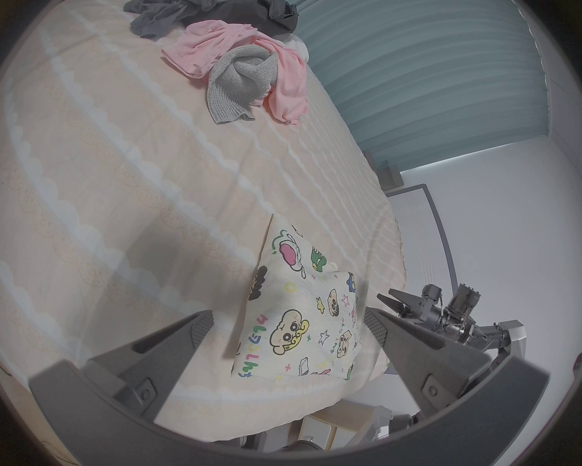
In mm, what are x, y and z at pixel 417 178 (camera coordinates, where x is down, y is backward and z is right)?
(-537, -1307, 1245)

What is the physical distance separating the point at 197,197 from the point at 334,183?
402 millimetres

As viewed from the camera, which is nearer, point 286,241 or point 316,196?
point 286,241

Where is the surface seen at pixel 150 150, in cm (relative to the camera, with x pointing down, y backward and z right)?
(-7.8, -11.3, -13.3)

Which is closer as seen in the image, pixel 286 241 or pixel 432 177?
pixel 286 241

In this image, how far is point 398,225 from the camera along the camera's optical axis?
1.195 meters

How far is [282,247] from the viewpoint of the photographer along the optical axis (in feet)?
0.621

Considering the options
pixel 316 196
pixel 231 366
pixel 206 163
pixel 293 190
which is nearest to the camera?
pixel 231 366

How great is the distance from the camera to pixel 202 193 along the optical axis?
0.500 feet

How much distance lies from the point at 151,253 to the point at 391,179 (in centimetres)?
178.0

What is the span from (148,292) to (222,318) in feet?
0.238

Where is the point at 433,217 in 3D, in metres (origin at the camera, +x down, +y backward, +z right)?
(-0.123, -1.032, 1.132)

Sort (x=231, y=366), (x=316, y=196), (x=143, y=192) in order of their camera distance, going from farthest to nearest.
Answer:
(x=316, y=196) > (x=231, y=366) > (x=143, y=192)

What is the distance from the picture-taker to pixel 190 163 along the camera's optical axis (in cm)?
14.6

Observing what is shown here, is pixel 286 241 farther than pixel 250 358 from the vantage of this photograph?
Yes

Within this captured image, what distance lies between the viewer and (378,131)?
121.6 cm

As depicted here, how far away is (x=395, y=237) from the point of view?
0.855 metres

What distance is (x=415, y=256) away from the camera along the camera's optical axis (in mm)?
984

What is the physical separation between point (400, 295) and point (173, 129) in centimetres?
43.7

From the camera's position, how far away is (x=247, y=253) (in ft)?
0.603

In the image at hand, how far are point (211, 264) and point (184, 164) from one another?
4.17 inches

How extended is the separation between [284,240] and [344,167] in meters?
0.544

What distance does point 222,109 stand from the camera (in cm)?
18.2
